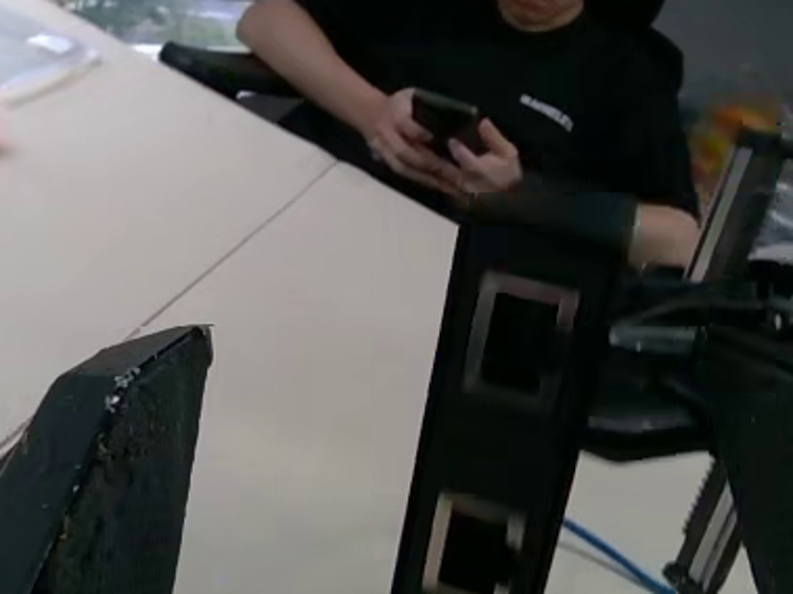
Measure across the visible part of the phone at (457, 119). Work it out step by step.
Actual size ≈ 6.5 cm
Edge pixels: (418, 125), (480, 117)
Size in the image = √((480 - 418)² + (125 - 117)²) = 63 px
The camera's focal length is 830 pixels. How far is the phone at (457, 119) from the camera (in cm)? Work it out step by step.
Distance = focal length × actual size / size in the image = 830 × 6.5 / 63 = 85.6 cm
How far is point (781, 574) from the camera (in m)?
0.082
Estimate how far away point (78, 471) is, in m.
0.065
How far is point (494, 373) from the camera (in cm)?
11.6
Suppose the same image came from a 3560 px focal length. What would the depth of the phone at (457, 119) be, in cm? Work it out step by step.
Distance = focal length × actual size / size in the image = 3560 × 6.5 / 63 = 367.3 cm
